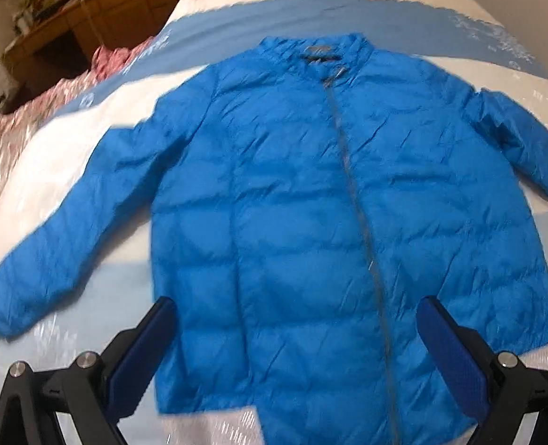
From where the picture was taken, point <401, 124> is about 33 cm away.
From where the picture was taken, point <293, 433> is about 19 cm away.
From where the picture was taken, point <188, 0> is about 64 cm away.
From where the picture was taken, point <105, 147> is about 35 cm away.
